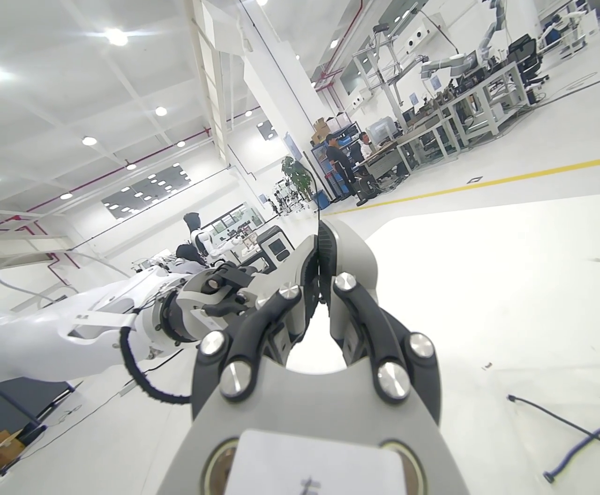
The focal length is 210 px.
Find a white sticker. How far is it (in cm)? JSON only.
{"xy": [272, 463], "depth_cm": 4.5}
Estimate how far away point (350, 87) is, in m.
6.27
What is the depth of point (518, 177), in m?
1.92
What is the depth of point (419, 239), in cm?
55.1
